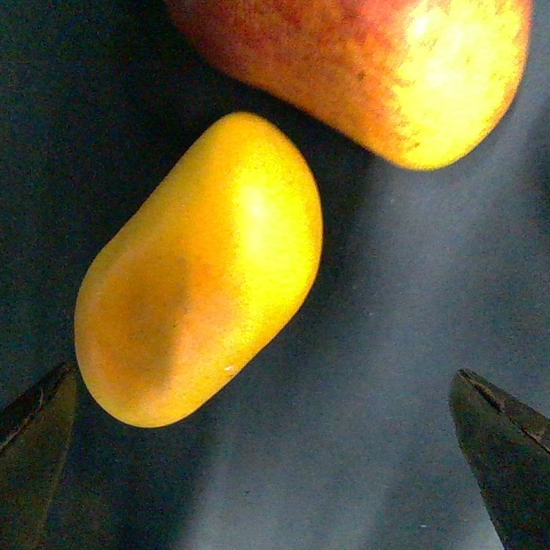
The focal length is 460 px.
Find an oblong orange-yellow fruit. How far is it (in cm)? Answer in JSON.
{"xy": [199, 280], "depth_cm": 13.0}
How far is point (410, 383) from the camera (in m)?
0.173
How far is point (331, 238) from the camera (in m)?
0.165
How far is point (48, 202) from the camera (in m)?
0.202
